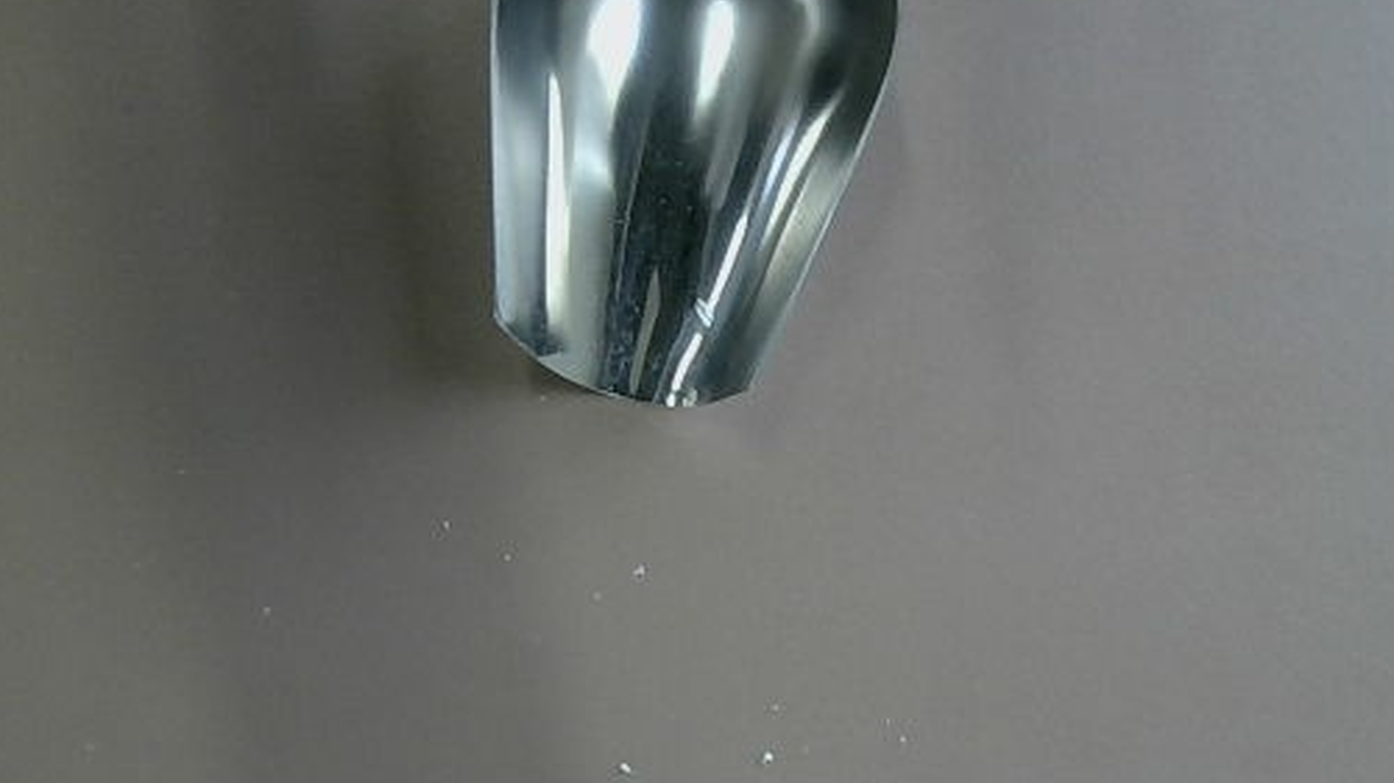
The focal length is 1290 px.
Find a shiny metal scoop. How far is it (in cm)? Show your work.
Location: (698, 1)
Opposite edges: (494, 105), (874, 105)
Apparent size = 874 − 494 = 380 px
Physical size ≈ 9.3 cm
Distance from the camera = focal length × physical size ÷ apparent size = 1290 × 9.3 ÷ 380 = 31.6 cm
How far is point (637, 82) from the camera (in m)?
0.32
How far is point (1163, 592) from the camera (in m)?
0.36
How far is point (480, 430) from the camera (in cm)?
35.1
